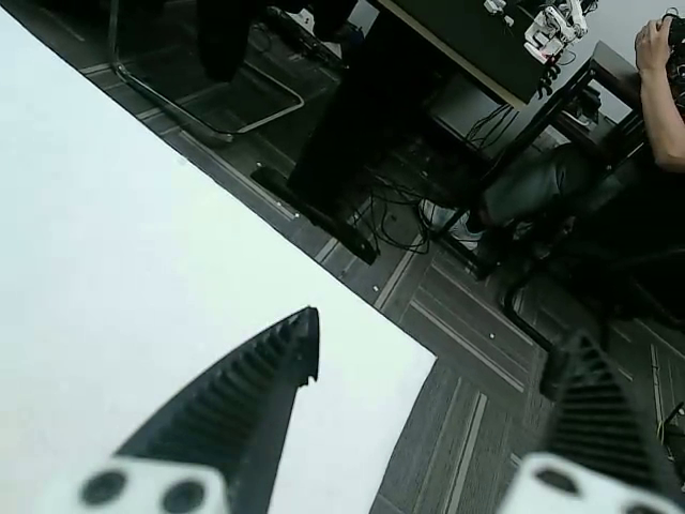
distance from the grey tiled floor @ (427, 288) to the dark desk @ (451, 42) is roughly seventy-nine centimetres
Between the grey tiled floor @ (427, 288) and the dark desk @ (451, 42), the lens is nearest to the dark desk.
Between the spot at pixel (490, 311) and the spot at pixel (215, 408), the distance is one hundred sixty-three centimetres.
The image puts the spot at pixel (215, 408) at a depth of nine centimetres.
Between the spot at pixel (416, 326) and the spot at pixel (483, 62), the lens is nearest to the spot at pixel (483, 62).
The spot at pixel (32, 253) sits thirty-seven centimetres from the camera.
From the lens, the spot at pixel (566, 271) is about one hundred ninety-six centimetres away.
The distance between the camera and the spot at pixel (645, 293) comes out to one hundred thirty-nine centimetres.
